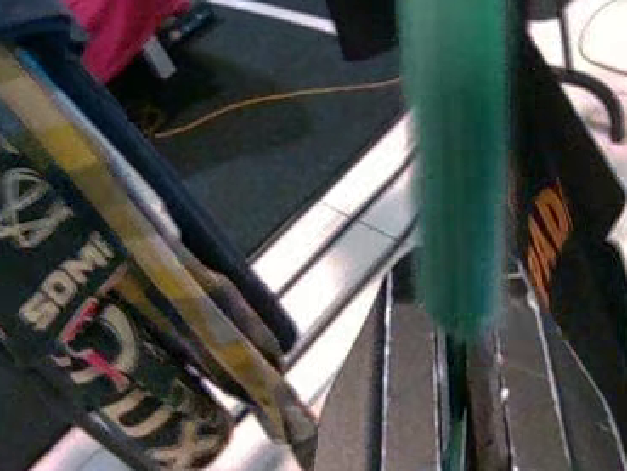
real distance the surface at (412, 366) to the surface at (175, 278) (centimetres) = 43.0
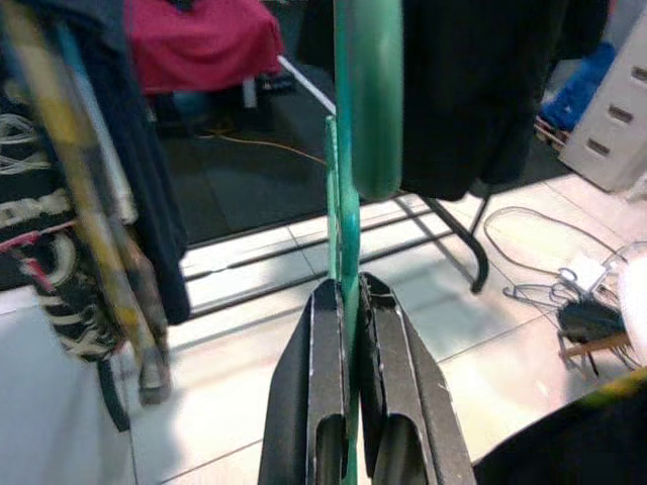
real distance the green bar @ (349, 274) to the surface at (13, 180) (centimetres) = 36.8
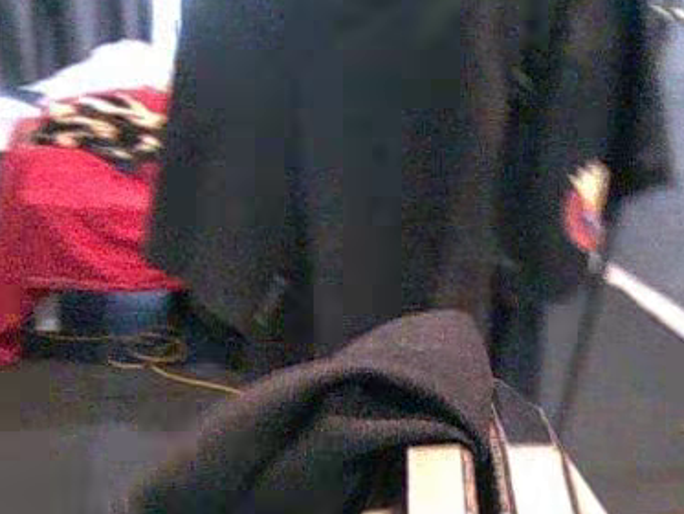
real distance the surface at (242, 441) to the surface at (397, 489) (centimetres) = 2.1
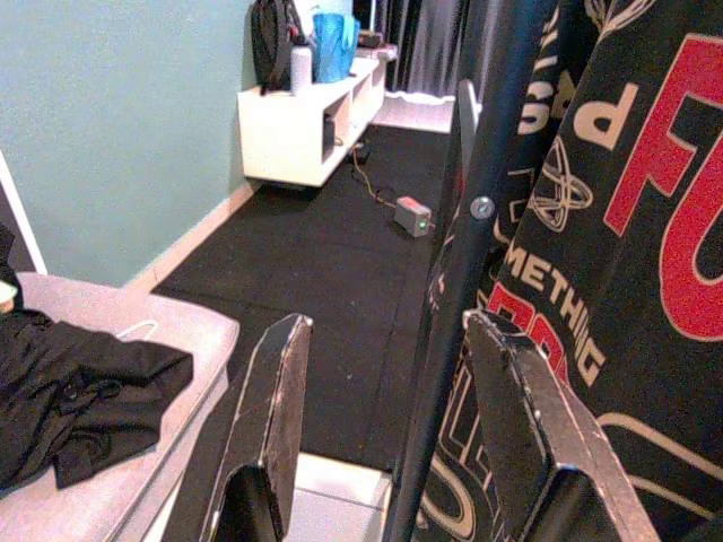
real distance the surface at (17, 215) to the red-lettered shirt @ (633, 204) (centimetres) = 100.6
